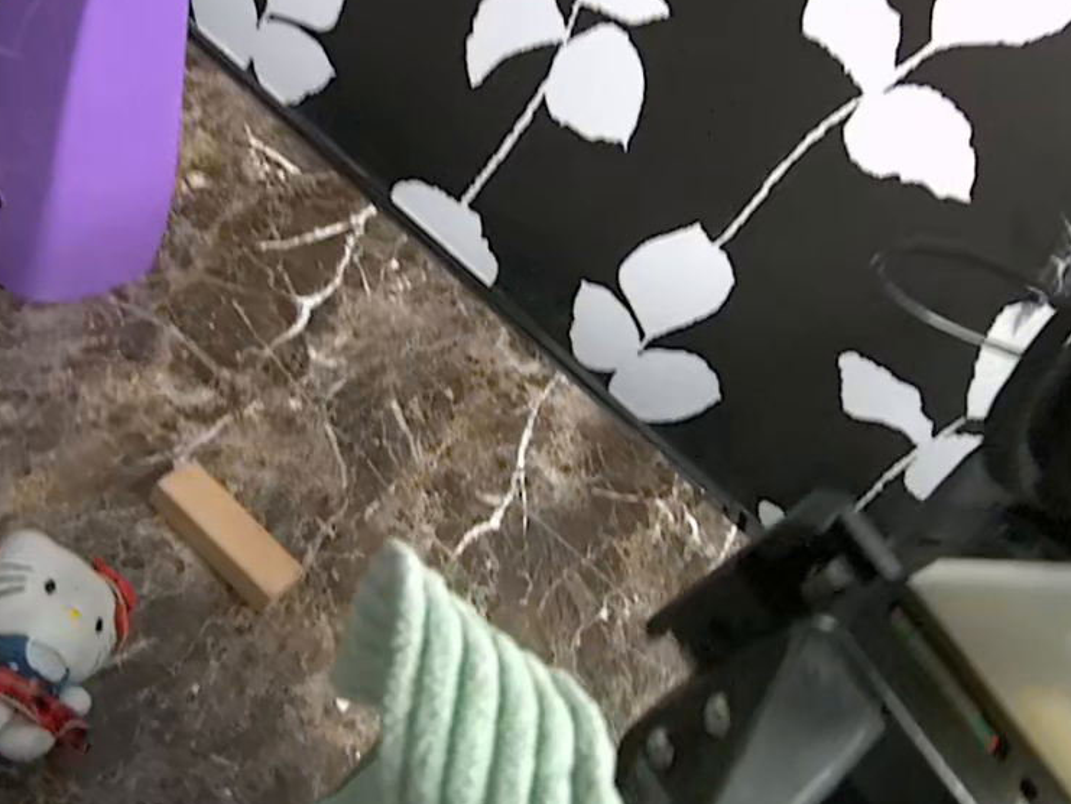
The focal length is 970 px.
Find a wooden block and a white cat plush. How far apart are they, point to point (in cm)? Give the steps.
Wooden block: at (220, 529), depth ~ 46.0 cm
White cat plush: at (46, 602), depth ~ 36.7 cm
Offset across the image ~ 3.6 cm
Depth offset = 46.0 - 36.7 = 9.3 cm
Straight-line distance = sqrt(offset across the image**2 + depth offset**2) = sqrt(3.6**2 + 9.3**2) = 10.0 cm
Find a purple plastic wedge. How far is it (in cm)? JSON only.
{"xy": [36, 143], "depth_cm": 44.7}
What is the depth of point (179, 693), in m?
0.418
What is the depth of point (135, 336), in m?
0.517
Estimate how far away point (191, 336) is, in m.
0.539
